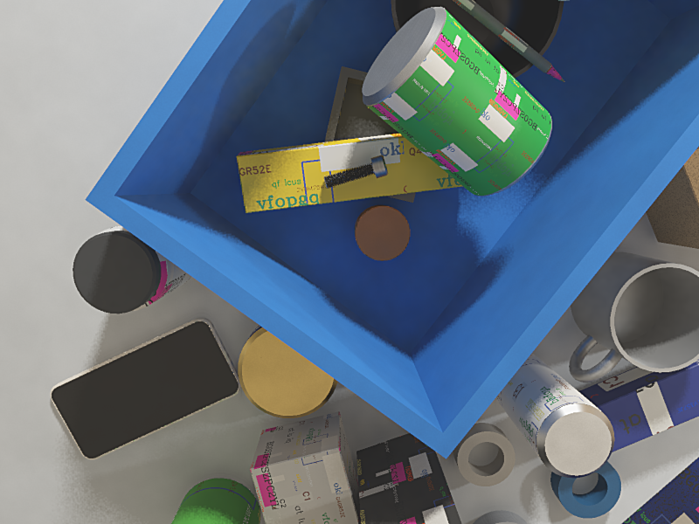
### Quick one: the mug seen at (640, 317) or the can seen at (557, 420), which is farther out from the camera?
The mug is further away.

### From where this photo was taken, how far away is pixel (103, 100)? No need to be exact.
Pixel (103, 100) sits about 0.48 m away.

### From this vantage point, how far off is pixel (503, 427)? No need to be exact.
It's roughly 0.53 m from the lens.

### Where along the depth axis is pixel (316, 266), counting from the camera? No need to be exact.
Approximately 0.50 m.

### What's the distance between pixel (267, 238) and the mug seen at (640, 317)? No need to be exact.
Just about 0.34 m.

### From where this photo was taken, how far away is pixel (170, 384)? No need to be exact.
Its depth is about 0.51 m.

